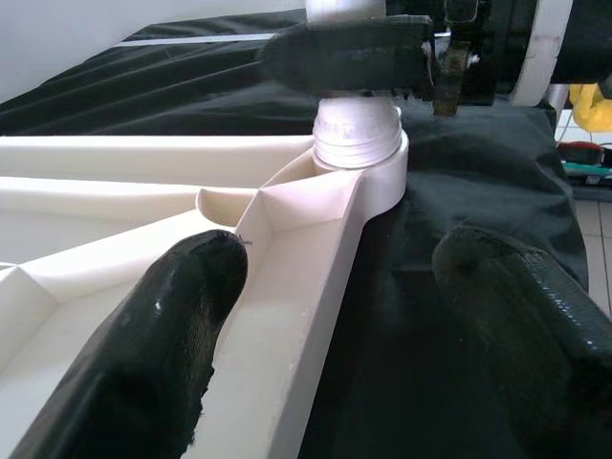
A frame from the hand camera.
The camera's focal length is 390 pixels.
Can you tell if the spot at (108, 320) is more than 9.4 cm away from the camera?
no

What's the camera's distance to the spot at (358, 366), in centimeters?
16.8 cm

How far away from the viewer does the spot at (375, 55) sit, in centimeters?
14.0 cm

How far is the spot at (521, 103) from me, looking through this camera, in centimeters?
15.0 cm

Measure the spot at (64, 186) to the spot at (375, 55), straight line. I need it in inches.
8.4 in

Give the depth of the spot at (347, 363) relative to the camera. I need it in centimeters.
17.0 cm

